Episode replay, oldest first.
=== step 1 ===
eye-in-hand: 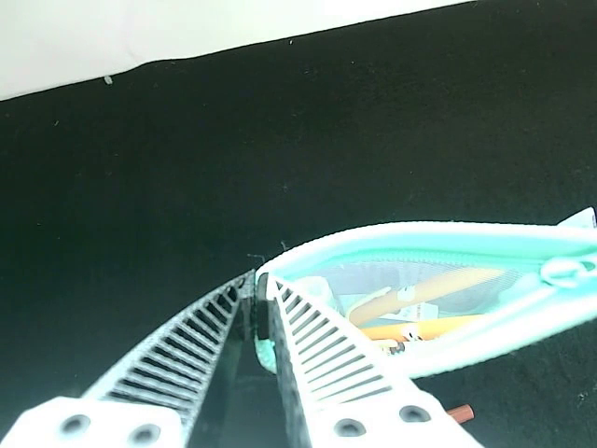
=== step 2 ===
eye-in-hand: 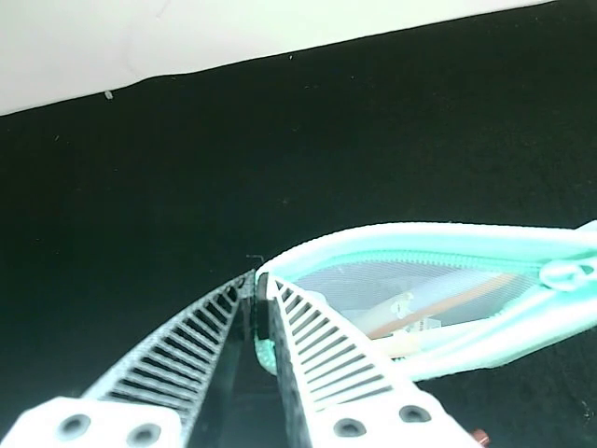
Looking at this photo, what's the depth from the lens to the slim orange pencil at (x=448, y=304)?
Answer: 6.6 inches
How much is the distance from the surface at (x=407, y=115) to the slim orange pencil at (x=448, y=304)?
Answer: 5.7 inches
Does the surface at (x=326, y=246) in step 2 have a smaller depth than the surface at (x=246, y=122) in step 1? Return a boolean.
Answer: true
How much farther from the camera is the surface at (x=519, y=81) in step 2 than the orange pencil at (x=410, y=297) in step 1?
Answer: 3.2 inches
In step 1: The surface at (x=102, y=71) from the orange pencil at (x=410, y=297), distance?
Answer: 9.6 inches
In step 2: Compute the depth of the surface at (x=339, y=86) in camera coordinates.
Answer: 10.7 inches
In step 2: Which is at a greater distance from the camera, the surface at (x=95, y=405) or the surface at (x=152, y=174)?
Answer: the surface at (x=152, y=174)
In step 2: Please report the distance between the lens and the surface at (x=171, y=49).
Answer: 11.0 inches
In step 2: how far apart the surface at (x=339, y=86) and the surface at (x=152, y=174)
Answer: 5.3 inches
